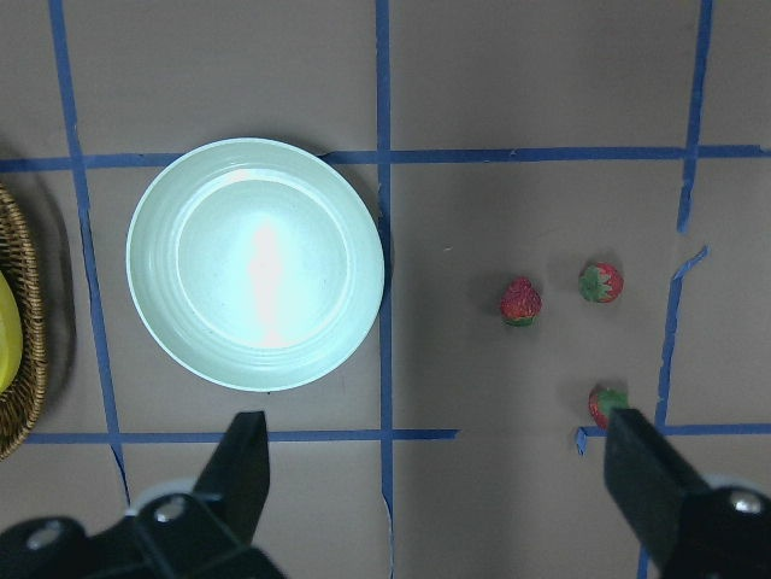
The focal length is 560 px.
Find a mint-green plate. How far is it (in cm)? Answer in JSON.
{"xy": [255, 252], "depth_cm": 44.8}
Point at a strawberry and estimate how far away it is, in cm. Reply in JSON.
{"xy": [521, 302], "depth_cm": 43.7}
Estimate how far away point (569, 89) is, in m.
0.42
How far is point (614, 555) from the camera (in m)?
0.53
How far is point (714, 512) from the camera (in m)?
0.09
